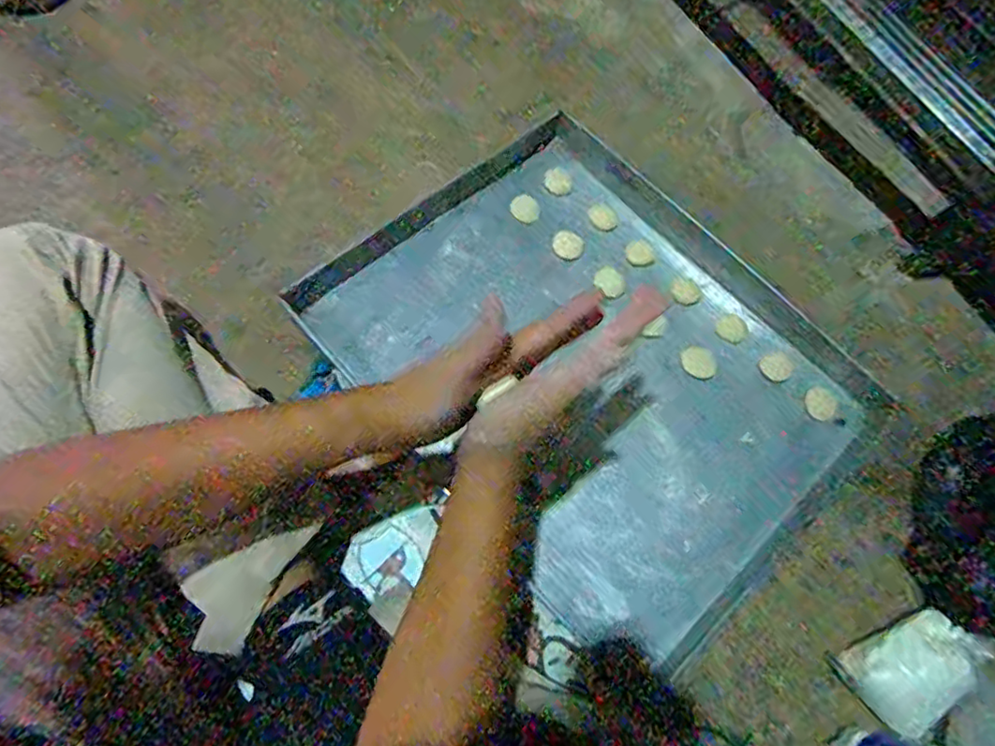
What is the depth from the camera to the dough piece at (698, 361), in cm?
70.8
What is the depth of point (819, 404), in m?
0.690
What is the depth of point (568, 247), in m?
0.763
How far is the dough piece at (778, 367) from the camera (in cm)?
71.6
